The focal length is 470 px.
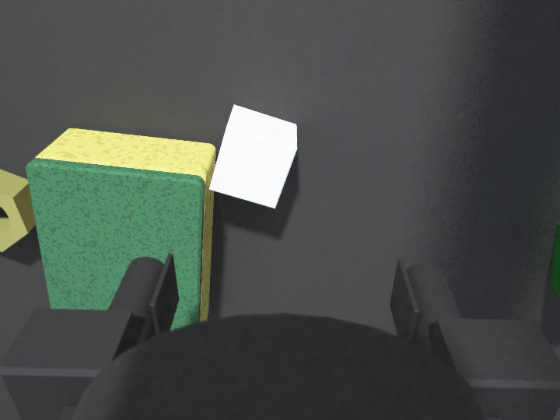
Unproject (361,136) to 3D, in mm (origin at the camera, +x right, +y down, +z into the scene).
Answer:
(36, -32, 206)

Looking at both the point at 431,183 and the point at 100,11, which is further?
the point at 431,183

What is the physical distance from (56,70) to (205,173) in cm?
7.7

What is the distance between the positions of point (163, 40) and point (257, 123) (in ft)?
0.163

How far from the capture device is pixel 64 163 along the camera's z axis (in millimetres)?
175

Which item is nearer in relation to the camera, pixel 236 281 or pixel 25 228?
pixel 25 228

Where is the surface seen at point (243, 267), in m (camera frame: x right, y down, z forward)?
(-0.019, 0.030, 0.243)

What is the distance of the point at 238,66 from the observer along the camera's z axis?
0.628 ft

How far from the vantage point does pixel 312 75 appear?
0.632ft

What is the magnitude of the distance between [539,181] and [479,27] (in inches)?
3.09

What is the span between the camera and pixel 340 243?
23.4 centimetres

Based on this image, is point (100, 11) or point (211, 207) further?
point (211, 207)

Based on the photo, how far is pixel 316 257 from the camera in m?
0.239

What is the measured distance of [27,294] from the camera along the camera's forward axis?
25.5cm

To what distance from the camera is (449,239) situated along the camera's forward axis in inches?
9.13

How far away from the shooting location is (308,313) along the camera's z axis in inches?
10.15

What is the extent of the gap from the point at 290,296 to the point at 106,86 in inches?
5.43
